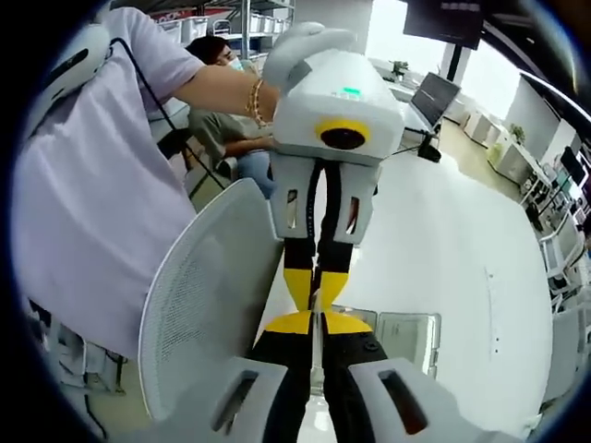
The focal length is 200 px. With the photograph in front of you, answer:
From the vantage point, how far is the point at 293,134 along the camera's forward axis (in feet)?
0.32

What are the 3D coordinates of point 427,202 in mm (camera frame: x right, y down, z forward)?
(361, -72, 526)

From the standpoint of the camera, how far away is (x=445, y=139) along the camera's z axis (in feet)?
8.67

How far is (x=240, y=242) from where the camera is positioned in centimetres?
32.3

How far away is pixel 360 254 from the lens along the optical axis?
1.351 feet

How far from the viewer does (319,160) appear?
0.441 feet

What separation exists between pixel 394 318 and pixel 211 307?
311 millimetres

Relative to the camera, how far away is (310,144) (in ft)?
0.35

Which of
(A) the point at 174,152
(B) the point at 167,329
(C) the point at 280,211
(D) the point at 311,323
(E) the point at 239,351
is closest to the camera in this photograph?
(D) the point at 311,323

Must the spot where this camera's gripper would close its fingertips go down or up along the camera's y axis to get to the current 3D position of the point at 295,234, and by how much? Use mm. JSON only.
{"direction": "up", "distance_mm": 49}

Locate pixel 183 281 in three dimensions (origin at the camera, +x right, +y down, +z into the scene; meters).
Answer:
(-0.185, 0.080, 0.231)

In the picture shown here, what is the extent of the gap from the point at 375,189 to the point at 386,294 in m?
0.29

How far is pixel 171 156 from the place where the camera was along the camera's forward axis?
3.947 feet

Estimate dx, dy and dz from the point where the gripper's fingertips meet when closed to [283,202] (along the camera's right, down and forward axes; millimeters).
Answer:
(-31, -72, 7)

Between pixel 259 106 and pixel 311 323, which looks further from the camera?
pixel 259 106

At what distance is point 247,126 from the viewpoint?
81.1cm

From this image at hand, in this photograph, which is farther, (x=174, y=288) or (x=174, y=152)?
(x=174, y=152)

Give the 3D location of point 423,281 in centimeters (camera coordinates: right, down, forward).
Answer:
(25.6, 12.6, 37.8)

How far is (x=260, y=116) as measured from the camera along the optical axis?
0.639ft

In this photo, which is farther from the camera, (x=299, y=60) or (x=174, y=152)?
(x=174, y=152)

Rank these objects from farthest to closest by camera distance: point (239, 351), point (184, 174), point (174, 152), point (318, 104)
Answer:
point (184, 174) → point (174, 152) → point (239, 351) → point (318, 104)

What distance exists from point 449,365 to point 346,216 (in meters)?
0.43

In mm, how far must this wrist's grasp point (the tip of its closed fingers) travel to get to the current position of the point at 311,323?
34

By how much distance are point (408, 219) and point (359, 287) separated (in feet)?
0.80

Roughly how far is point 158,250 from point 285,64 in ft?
0.86

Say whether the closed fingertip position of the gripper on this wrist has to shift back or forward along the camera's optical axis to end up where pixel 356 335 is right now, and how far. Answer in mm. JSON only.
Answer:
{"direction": "back", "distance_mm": 48}

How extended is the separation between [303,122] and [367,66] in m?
0.05
